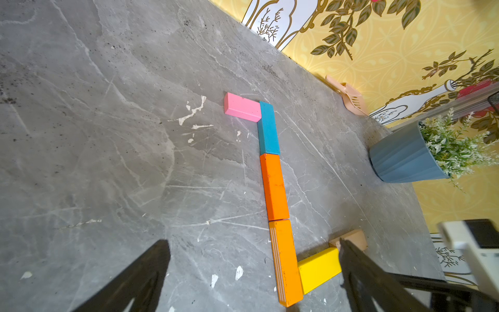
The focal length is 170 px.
Is the pink block at <241, 107> to the gripper's left or to its right?
left
Which side of the fingers is the blue block at <267, 130> on, and how far over? In m, please.
0.027 to the right
How far apart sideways are the gripper tips and the yellow block at <319, 268>, and in what direction? In m, please.
0.095 to the right
